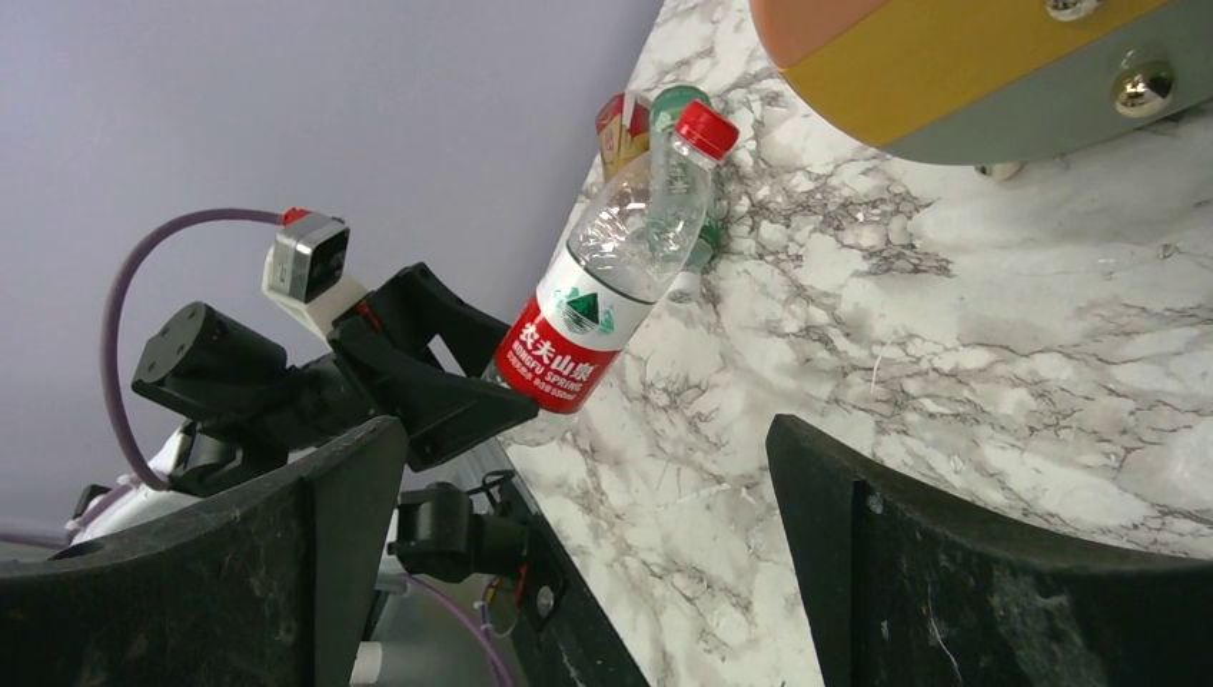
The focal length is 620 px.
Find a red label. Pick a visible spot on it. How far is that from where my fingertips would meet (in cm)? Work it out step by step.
Where the fingertips would meet: at (582, 424), depth: about 14.9 cm
Red label: at (554, 371), depth: about 35.9 cm
Ahead = object depth - fingertip depth = 35.9 - 14.9 = 21.0 cm
Right of the fingertips: about -2.6 cm
Down from the fingertips: about -0.5 cm
Straight-line distance = sqrt(ahead^2 + right^2 + down^2) = sqrt(21.0^2 + (-2.6)^2 + (-0.5)^2) = 21.2 cm
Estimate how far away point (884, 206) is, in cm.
44.0
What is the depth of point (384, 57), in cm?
72.6
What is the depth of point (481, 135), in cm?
80.5
